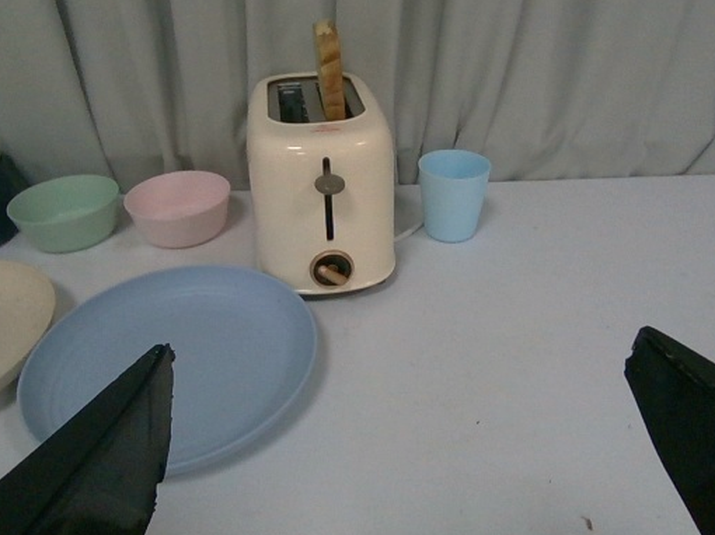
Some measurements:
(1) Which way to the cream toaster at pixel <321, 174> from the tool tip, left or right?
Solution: left
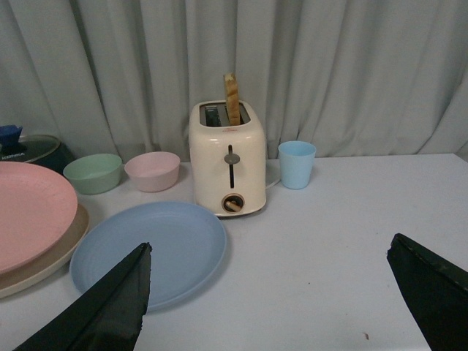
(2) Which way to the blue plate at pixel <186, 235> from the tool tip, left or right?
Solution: left
